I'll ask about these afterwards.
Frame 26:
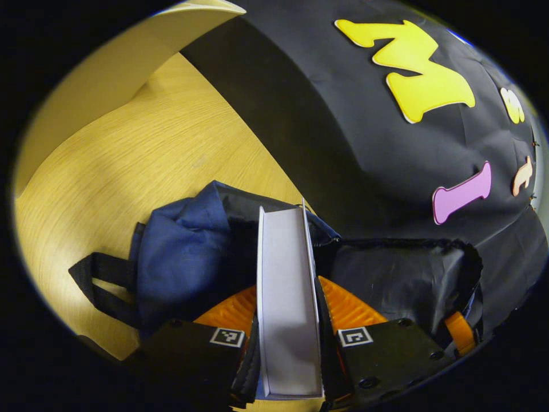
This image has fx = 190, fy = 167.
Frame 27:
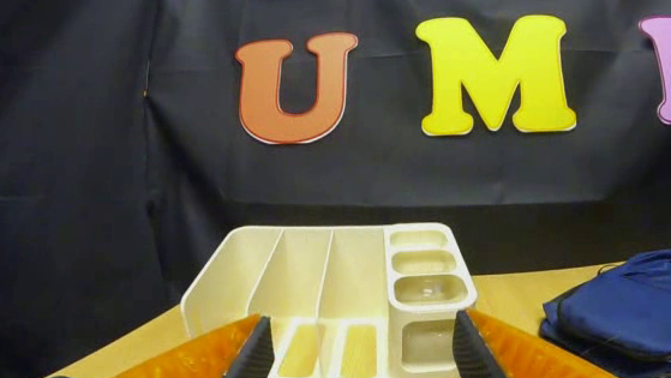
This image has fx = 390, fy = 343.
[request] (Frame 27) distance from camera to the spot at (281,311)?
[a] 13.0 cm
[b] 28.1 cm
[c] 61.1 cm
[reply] c
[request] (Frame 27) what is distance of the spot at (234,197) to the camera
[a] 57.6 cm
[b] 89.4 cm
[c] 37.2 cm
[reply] b
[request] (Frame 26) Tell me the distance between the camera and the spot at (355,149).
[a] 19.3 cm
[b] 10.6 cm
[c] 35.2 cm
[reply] c
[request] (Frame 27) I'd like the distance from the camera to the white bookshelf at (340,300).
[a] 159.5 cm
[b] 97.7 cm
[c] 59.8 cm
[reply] c
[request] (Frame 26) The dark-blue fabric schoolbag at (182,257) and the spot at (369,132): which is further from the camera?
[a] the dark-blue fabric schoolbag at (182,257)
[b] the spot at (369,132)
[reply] b
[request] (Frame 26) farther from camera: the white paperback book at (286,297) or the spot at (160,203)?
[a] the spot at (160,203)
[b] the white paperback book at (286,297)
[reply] a
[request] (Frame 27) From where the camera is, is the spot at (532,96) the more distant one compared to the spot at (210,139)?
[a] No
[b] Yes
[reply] a
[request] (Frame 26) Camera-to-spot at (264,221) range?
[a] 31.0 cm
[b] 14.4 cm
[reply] b
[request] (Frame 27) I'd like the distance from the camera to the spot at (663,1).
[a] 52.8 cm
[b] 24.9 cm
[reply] a
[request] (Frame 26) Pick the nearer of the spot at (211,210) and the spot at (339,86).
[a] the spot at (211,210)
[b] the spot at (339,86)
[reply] a
